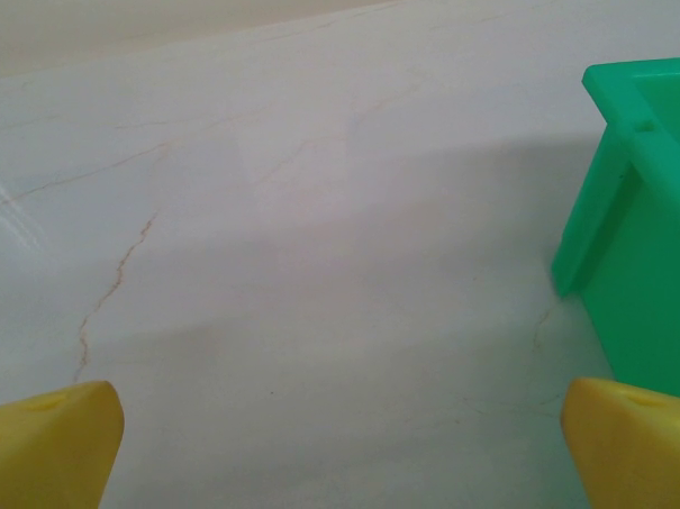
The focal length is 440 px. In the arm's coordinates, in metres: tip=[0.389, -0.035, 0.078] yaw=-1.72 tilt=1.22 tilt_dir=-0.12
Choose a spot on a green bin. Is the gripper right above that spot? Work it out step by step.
Green bin: pixel (625, 250)
Where the gripper would land: (357, 487)
Offset right in the image ≈ 0.088 m
Offset up in the image ≈ 0.052 m
Image right, in the arm's axes = (cos(yaw), sin(yaw)) = (cos(-1.72), sin(-1.72)) = (-0.149, -0.989)
Image up, in the arm's axes = (-sin(yaw), cos(yaw)) = (0.989, -0.149)
Move = offset right · image right + offset up · image up = 0.088 · (-0.149, -0.989) + 0.052 · (0.989, -0.149) = (0.038, -0.095) m
Target = tip + move = (0.389, -0.035) + (0.038, -0.095) = (0.427, -0.130) m
Length of the move = √(0.038² + (-0.095)²) = 0.102 m
Lined up (within 0.02 m)? 0.102 ≥ 0.02, so no
